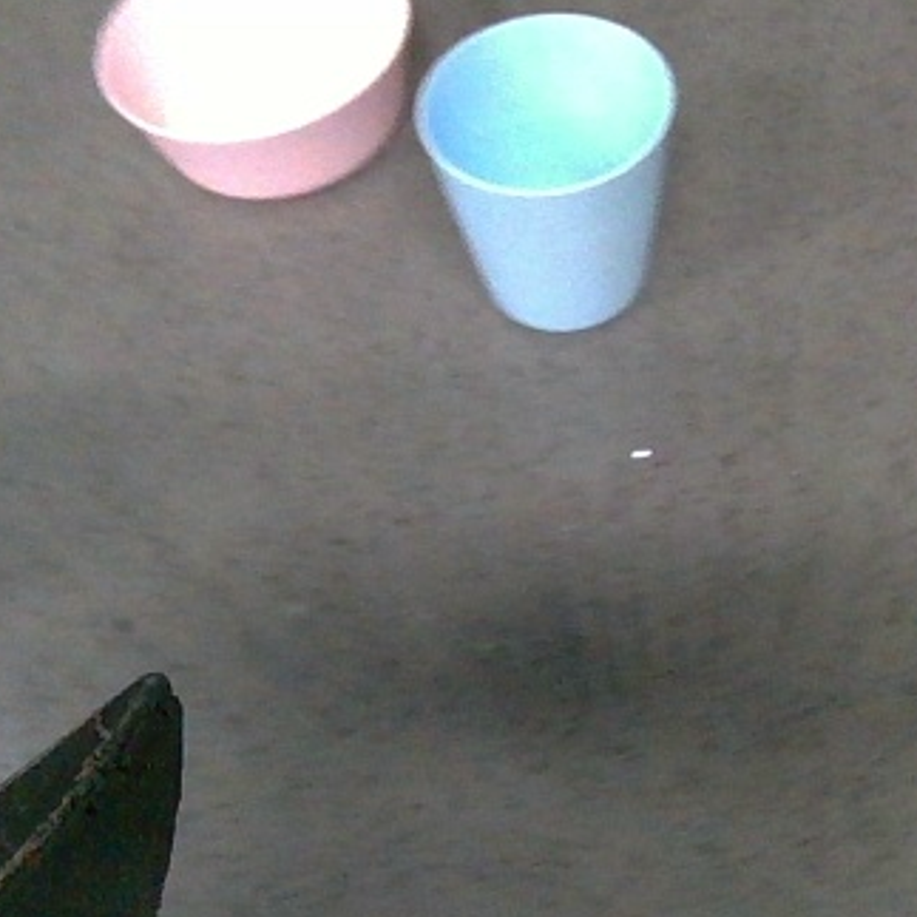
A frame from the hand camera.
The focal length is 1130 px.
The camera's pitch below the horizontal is 57 deg.
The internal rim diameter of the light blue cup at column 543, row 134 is 7.4 centimetres.
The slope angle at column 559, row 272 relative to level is 80 deg.
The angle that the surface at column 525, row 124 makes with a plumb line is 18 deg.
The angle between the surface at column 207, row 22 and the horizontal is 60 deg.
